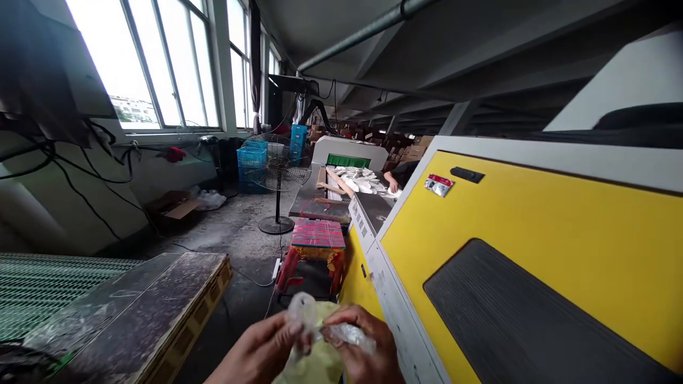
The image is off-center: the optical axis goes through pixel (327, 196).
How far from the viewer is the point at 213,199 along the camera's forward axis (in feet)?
7.34

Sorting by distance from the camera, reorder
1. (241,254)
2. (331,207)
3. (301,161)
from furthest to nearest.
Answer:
1. (301,161)
2. (241,254)
3. (331,207)

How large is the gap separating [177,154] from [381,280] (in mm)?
2470

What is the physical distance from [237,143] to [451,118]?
21.953 feet

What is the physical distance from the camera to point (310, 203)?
1.41m

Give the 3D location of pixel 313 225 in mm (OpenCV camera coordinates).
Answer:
(-96, 269, 1155)

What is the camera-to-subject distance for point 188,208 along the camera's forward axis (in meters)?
2.02

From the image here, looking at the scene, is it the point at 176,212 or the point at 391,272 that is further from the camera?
the point at 176,212

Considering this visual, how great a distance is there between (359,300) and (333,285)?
0.34 meters

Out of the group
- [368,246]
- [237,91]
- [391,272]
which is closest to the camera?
[391,272]

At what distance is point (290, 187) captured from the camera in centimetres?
329.7

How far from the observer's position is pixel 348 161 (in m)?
3.11

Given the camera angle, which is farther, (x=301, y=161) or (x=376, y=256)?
(x=301, y=161)

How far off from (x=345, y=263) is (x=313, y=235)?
42.7cm

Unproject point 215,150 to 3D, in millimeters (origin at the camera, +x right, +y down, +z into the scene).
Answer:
(-1473, -795, 2220)

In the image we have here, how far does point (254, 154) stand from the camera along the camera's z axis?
2680mm

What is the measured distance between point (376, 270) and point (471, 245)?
476 millimetres

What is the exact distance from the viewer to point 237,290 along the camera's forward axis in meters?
1.29

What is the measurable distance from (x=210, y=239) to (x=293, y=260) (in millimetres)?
1330

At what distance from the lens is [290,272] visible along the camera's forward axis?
3.373 feet

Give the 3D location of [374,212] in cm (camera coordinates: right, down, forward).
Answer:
(28.6, 13.9, 101.3)

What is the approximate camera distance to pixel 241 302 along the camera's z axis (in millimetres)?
1195

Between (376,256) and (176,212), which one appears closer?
(376,256)
